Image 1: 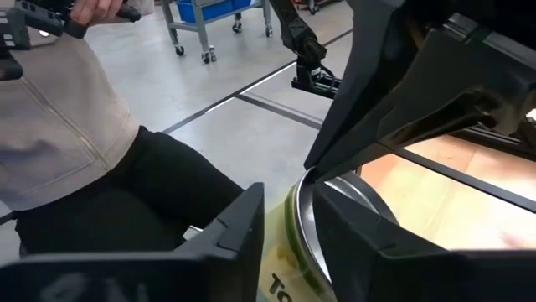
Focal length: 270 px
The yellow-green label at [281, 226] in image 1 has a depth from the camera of 110 mm.
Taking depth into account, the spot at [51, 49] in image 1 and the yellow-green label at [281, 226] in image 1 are 641 mm apart.
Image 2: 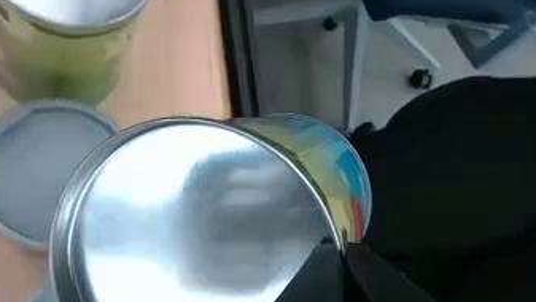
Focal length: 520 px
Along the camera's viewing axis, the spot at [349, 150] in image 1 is 114 mm out.
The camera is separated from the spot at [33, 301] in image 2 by 221 mm.
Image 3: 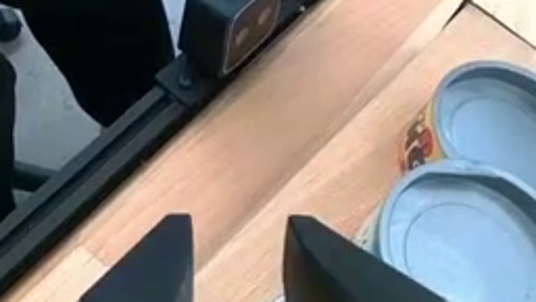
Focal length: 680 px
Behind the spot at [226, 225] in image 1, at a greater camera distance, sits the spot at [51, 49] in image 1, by 458 mm.
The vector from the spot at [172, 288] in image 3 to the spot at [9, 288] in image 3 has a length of 231 mm.
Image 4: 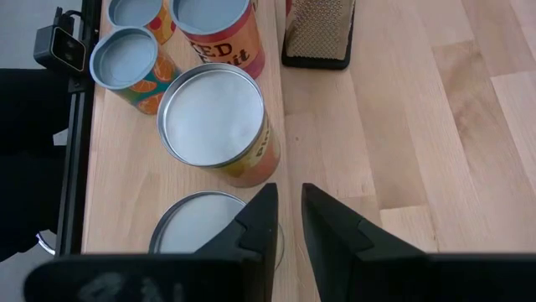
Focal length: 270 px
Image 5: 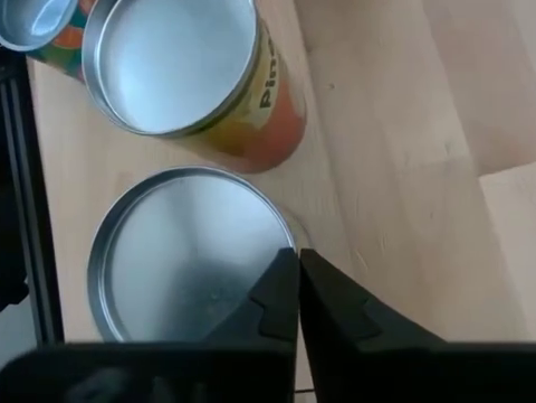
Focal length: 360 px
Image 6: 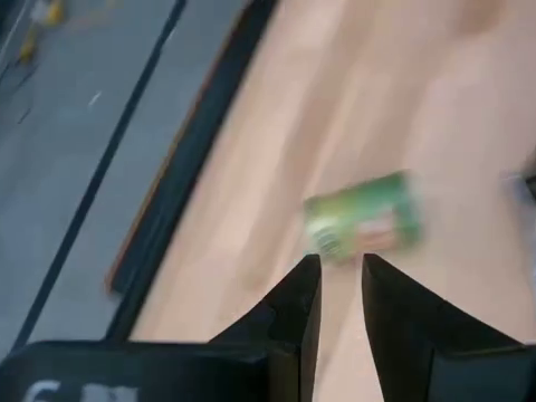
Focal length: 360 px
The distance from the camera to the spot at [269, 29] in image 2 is 1398 mm.
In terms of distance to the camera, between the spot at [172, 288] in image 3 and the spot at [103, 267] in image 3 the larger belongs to the spot at [103, 267] in image 3.
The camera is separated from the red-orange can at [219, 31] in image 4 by 197 mm.
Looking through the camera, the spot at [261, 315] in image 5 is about 62 mm away.
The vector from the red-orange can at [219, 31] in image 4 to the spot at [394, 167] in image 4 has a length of 212 mm.
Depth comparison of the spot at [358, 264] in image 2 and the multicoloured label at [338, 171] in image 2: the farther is the multicoloured label at [338, 171] in image 2.
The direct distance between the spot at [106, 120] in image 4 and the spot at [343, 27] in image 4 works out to 262 mm.
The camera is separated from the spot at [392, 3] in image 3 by 407 mm.
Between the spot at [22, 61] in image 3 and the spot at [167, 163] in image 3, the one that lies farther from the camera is the spot at [22, 61] in image 3.
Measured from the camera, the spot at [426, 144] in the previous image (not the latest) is 231 mm away.
